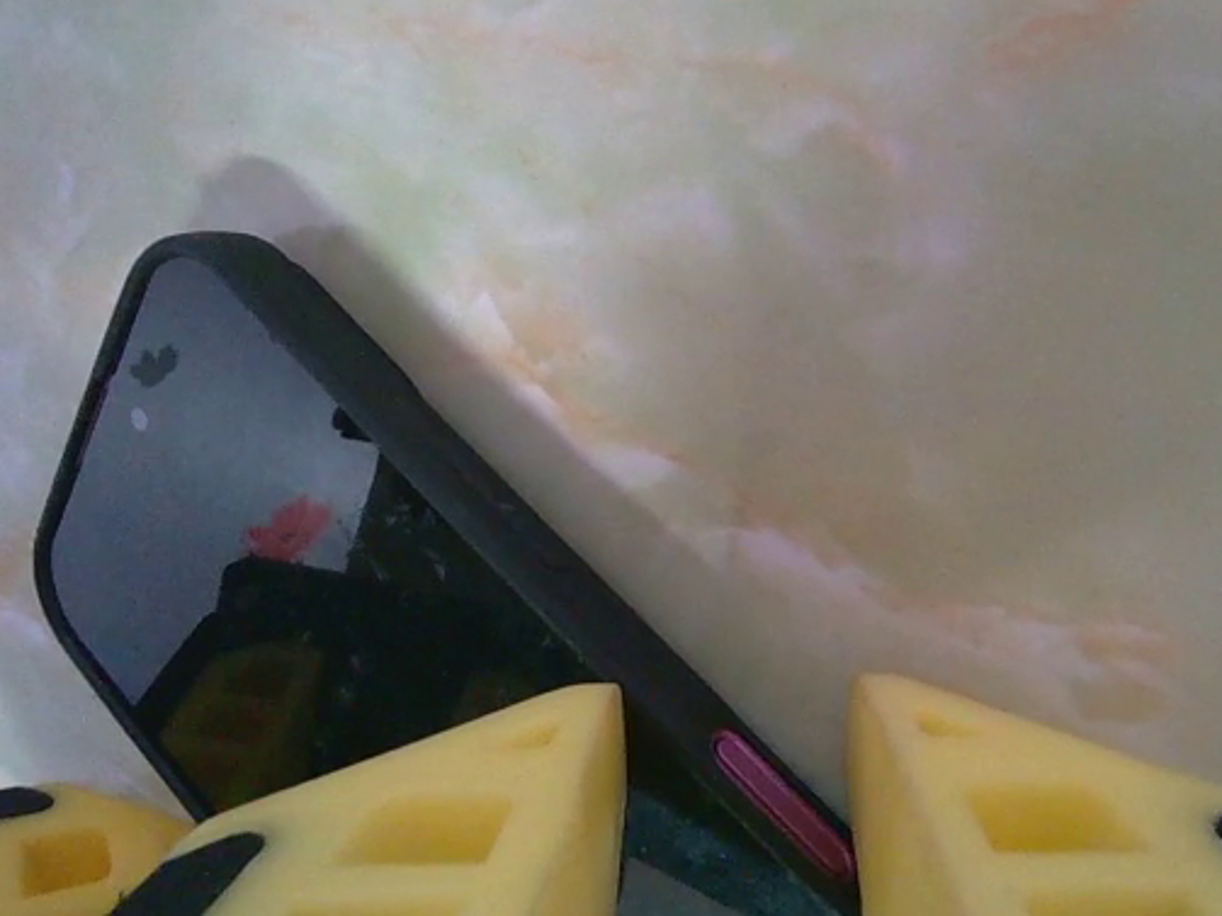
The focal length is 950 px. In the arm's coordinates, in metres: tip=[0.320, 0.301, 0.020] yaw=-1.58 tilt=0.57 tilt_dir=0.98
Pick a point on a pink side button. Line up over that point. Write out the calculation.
Pink side button: pixel (788, 803)
Spot straight below the gripper: (758, 704)
Error right in the image: about 0.004 m
Error up in the image: about -0.008 m
Image right, in the arm's axes = (cos(yaw), sin(yaw)) = (cos(-1.58), sin(-1.58)) = (-0.009, -1.000)
Image up, in the arm's axes = (-sin(yaw), cos(yaw)) = (1.000, -0.009)
Move = error right * image right + error up * image up = 0.004 * (-0.009, -1.000) + (-0.008) * (1.000, -0.009) = (-0.008, -0.004) m
Target = tip + move = (0.320, 0.301) + (-0.008, -0.004) = (0.312, 0.297) m
Length of the move = sqrt((-0.008)^2 + (-0.004)^2) = 0.009 m
Already lined up (within 0.02 m)? 0.009 < 0.02, so yes
